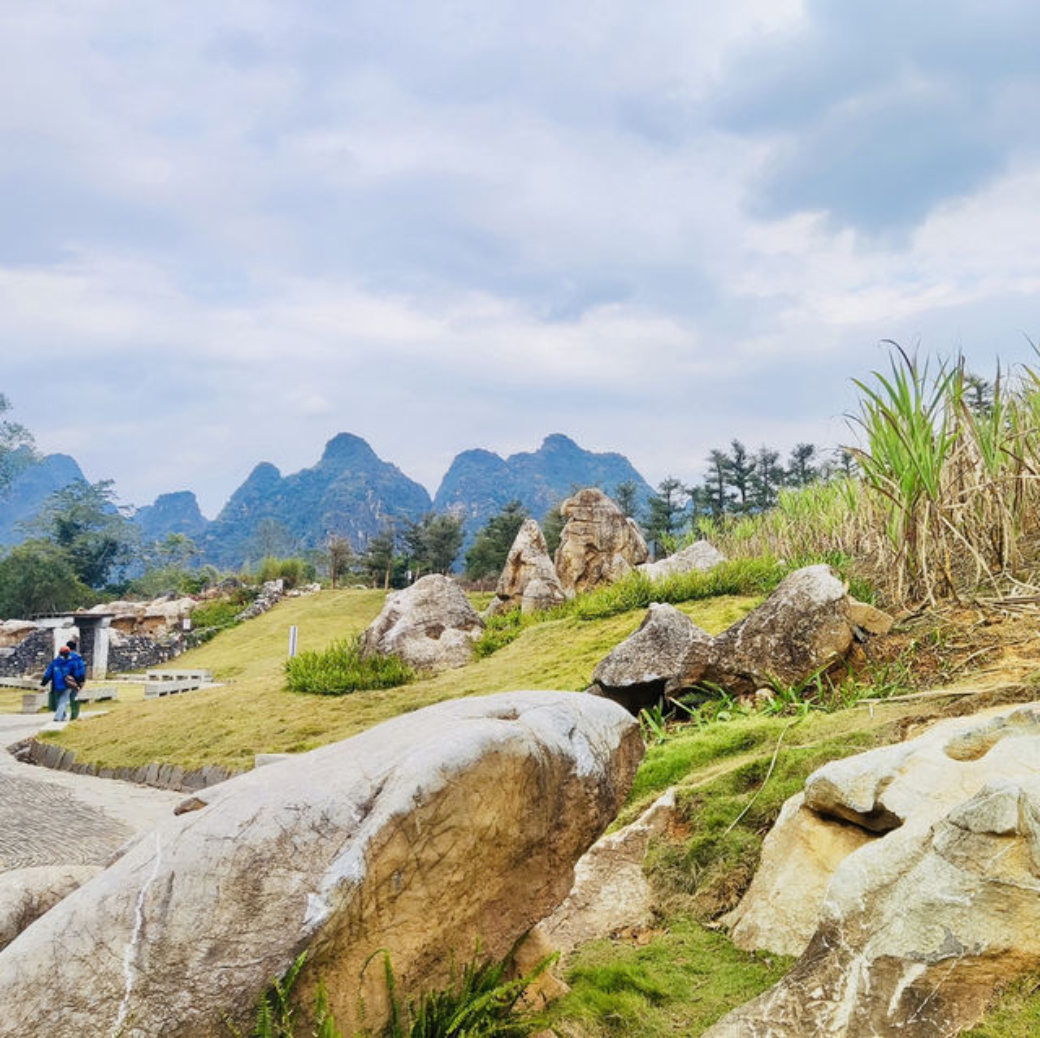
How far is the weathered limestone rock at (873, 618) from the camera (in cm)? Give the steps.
Edge pixels: (848, 601), (893, 625)
Physical size ≈ 37.2 cm
Apparent size = √((893 - 848)² + (625 - 601)²) = 51 px
Focal length ≈ 820 px
Depth = focal length × physical size / apparent size = 820 × 37.2 / 51 = 598.1 cm
